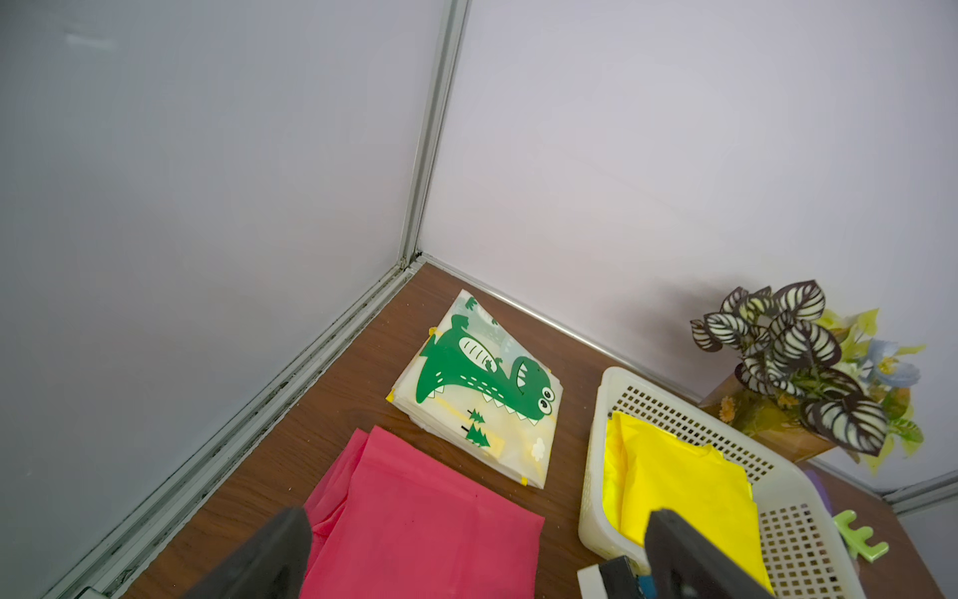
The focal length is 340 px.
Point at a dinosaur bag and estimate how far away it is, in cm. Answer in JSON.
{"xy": [474, 390], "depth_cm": 47.4}
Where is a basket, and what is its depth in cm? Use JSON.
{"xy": [803, 545], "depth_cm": 46.0}
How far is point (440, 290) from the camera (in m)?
0.689
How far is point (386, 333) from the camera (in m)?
0.563
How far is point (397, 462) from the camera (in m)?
0.382
